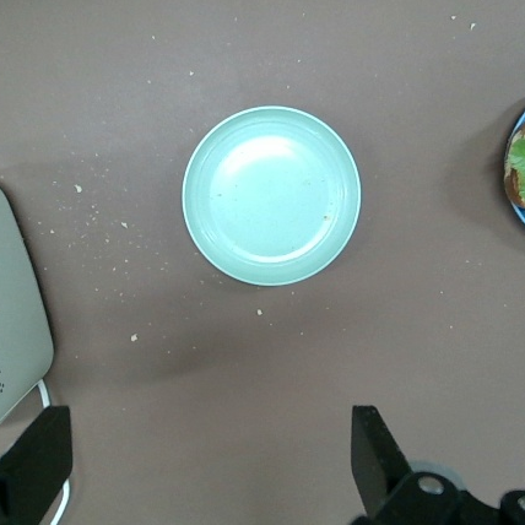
Width-wise, the blue plate at pixel (270,188) comes in at 0.198 m.
The depth of the blue plate at pixel (270,188) is 0.543 m.
